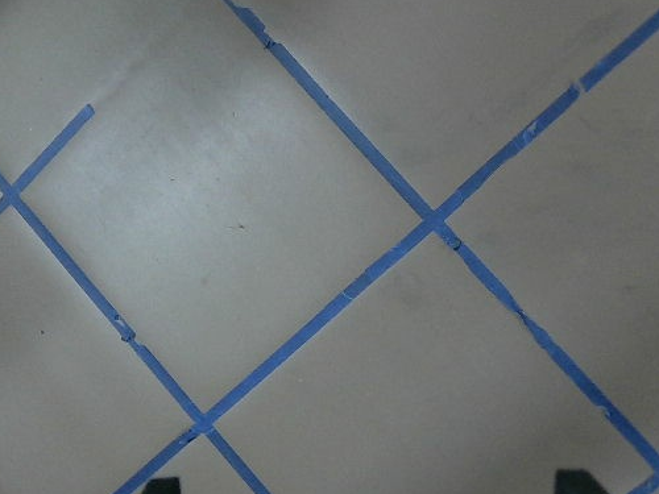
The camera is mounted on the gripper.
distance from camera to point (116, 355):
0.494 metres.
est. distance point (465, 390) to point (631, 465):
0.124 metres.
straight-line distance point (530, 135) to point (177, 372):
0.321 metres.
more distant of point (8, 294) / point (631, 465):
Point (8, 294).
